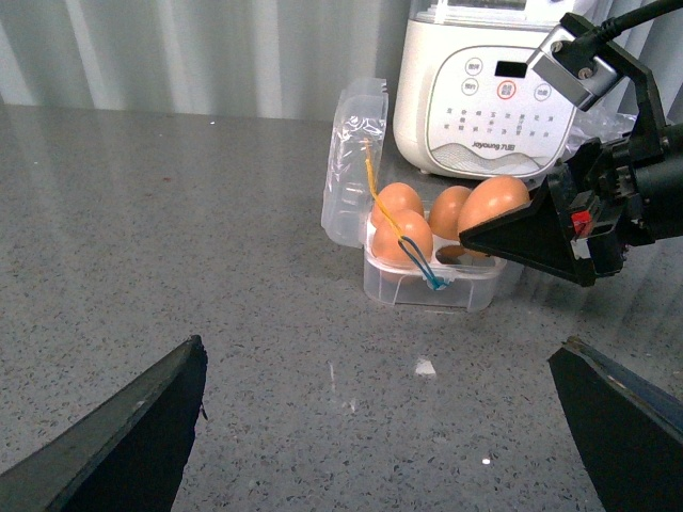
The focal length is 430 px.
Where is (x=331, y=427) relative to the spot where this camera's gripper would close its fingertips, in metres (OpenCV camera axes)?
(-0.014, 0.063, 0.117)

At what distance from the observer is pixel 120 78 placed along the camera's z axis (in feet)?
2.33

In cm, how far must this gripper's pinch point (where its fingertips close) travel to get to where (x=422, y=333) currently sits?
18.7

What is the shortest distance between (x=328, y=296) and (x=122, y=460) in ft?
0.80

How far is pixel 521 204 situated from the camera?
0.906 ft

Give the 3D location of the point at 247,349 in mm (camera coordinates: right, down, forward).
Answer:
(-58, 53, 262)

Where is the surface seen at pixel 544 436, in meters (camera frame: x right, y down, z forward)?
(0.106, 0.090, 0.219)

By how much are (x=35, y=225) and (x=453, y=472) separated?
0.40 meters

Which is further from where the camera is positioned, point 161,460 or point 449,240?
point 449,240

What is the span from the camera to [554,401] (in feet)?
0.78

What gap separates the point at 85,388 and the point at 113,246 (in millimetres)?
158

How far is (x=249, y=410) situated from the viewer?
22.5 cm

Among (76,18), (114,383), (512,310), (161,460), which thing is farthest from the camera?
(76,18)

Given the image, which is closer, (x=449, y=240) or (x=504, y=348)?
(x=504, y=348)

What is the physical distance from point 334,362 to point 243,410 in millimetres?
60

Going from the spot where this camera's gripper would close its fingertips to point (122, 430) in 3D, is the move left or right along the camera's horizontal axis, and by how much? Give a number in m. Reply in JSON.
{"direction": "left", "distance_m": 0.044}

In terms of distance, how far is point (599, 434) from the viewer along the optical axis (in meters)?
0.09

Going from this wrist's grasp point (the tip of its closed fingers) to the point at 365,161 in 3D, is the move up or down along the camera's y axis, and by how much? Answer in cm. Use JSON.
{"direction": "up", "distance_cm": 7.7}

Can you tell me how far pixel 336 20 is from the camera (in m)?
0.66

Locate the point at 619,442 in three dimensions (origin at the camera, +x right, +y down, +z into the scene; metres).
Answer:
(0.053, 0.034, 0.081)

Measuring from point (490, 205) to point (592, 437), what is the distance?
8.45 inches

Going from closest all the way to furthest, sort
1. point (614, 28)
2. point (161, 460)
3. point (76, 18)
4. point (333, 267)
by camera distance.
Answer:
point (161, 460) < point (614, 28) < point (333, 267) < point (76, 18)

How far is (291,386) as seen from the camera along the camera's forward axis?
24.0cm

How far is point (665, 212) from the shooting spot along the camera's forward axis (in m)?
0.21

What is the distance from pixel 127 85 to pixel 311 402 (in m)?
0.70

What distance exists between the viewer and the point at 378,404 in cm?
23.2

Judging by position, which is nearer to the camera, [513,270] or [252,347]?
[252,347]
